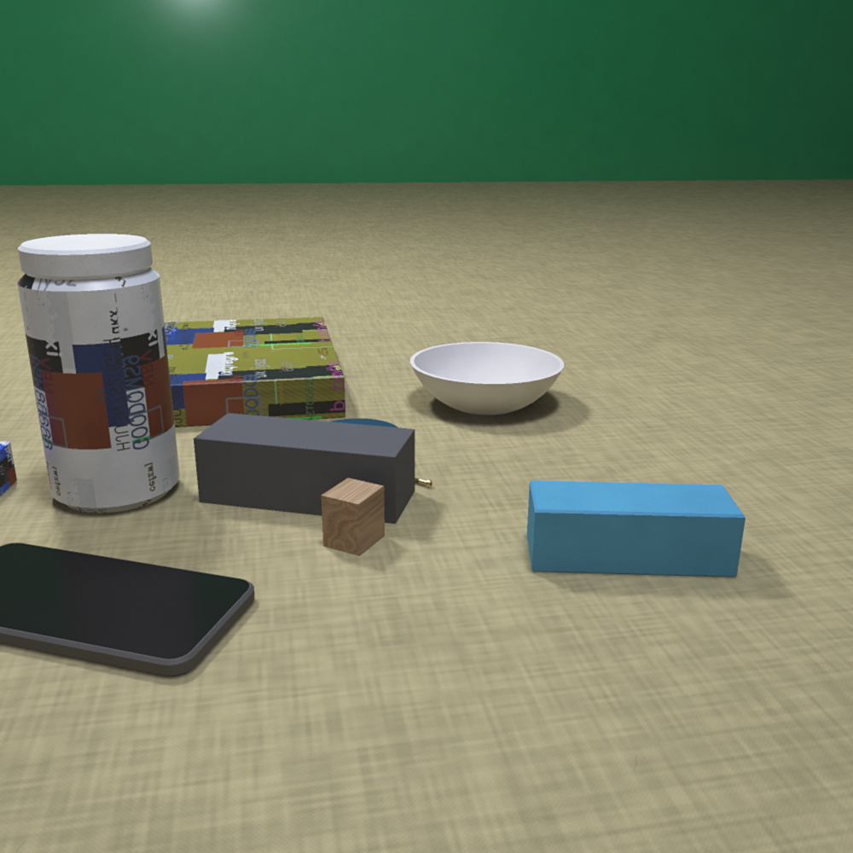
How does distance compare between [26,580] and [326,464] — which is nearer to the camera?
[26,580]

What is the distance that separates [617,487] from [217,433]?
0.742 ft

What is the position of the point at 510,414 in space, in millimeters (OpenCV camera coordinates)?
(64, -9, 645)

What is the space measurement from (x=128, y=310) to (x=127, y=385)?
41mm

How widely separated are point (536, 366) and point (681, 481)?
7.58 inches

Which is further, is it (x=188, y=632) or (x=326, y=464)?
(x=326, y=464)

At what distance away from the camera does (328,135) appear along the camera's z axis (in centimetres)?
281.3

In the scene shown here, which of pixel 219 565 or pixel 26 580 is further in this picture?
pixel 219 565

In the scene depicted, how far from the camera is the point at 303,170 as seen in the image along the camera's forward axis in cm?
283.5

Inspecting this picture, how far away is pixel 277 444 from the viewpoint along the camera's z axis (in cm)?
47.1

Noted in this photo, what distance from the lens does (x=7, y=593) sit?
383 mm

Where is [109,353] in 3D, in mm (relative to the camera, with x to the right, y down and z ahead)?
(-167, -38, 447)

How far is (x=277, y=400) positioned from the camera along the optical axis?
0.620 metres

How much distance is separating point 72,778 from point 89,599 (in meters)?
0.105

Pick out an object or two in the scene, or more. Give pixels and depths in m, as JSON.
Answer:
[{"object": "block", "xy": [300, 462], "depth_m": 0.470}, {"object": "box", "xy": [253, 370], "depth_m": 0.635}]

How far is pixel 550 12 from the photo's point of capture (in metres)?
2.817

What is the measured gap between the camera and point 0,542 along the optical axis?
44.6 centimetres

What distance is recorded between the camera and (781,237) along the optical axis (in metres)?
1.623
